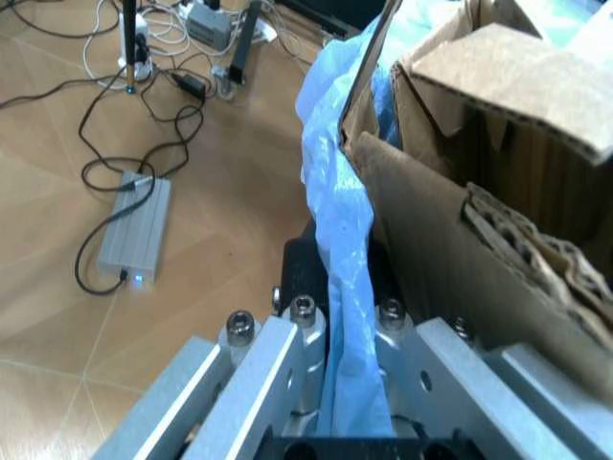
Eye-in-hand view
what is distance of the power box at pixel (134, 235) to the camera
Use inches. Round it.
32 inches.
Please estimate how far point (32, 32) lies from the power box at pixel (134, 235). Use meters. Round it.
0.78 meters.
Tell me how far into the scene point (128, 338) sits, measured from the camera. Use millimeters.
736 millimeters.
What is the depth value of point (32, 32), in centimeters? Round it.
108 centimeters.
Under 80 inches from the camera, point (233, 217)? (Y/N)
Y.
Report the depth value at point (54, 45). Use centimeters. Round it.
109 centimeters.
